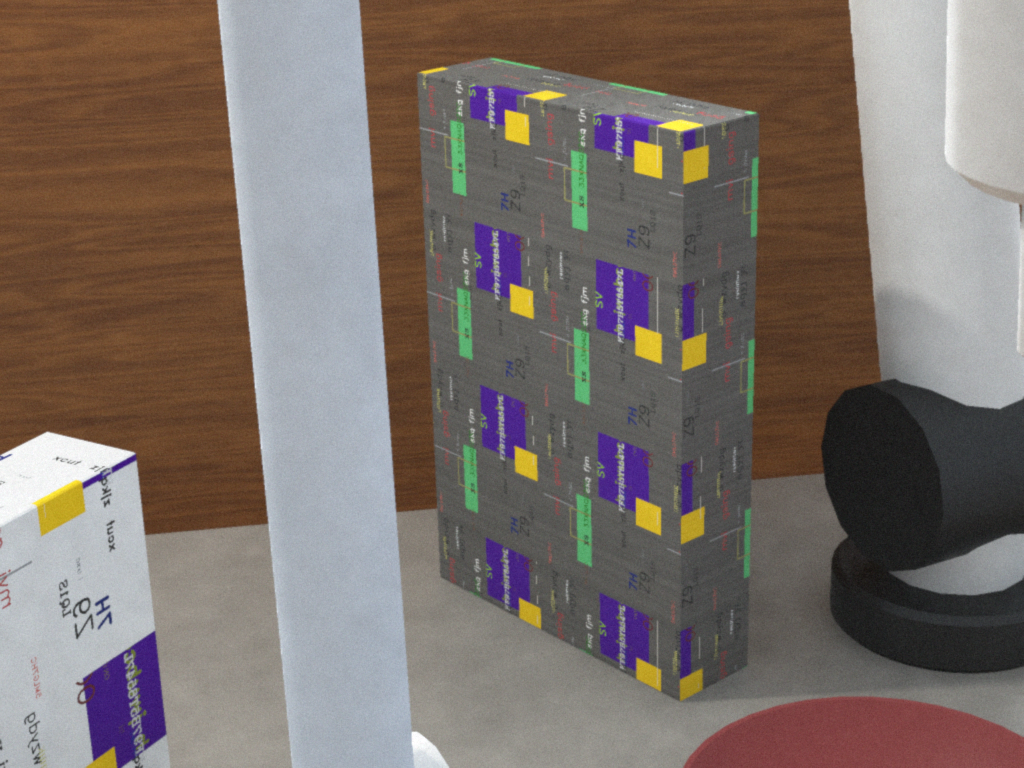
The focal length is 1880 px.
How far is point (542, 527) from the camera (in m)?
1.052
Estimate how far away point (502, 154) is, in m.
0.993
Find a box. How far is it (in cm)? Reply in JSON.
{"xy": [594, 360], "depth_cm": 98.0}
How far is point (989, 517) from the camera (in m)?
0.998
